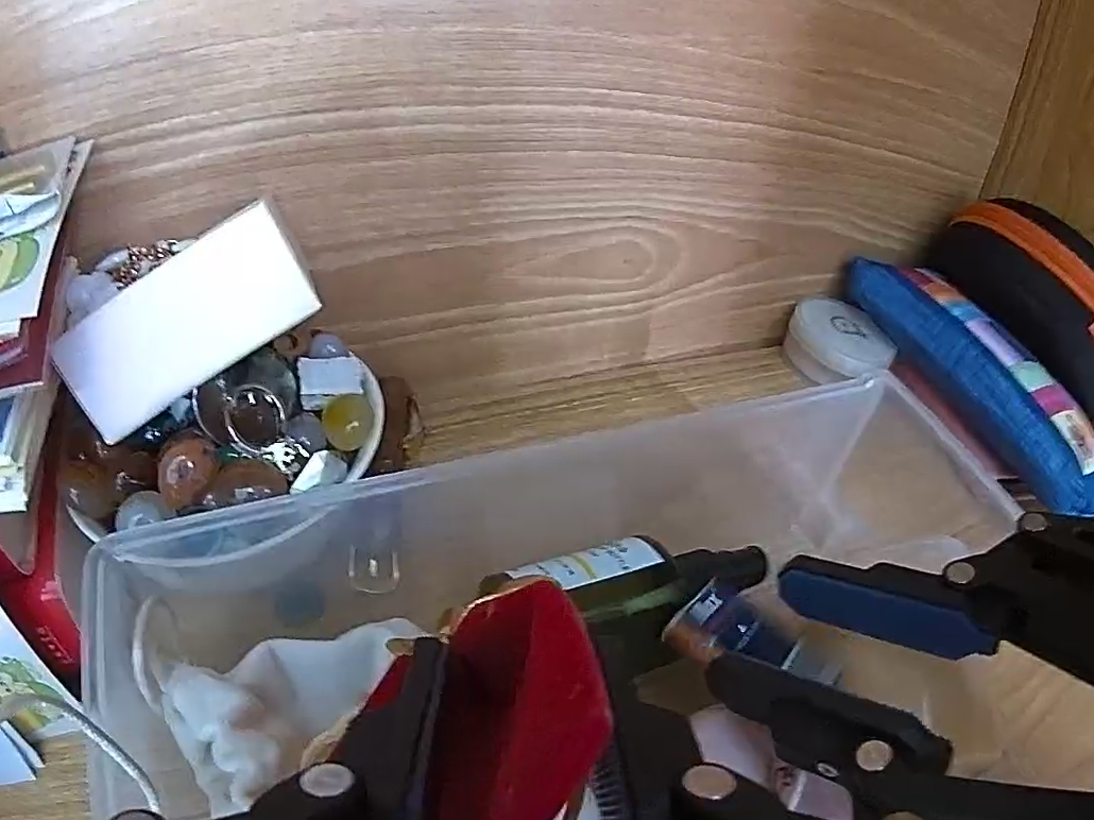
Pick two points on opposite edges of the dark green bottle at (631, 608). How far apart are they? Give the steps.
Actual size ~ 3.8 cm
Endpoints: (614, 542), (648, 669)
Size in pixels = sqrt((648 - 614)**2 + (669 - 542)**2) = 131 px
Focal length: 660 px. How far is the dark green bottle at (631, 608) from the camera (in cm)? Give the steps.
Distance = focal length * actual size / size in pixels = 660 * 3.8 / 131 = 19.1 cm
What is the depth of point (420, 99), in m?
0.20
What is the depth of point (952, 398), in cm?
29.2
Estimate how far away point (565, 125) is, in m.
0.22
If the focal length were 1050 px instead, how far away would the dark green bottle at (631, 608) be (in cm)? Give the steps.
Distance = focal length * actual size / size in pixels = 1050 * 3.8 / 131 = 30.5 cm
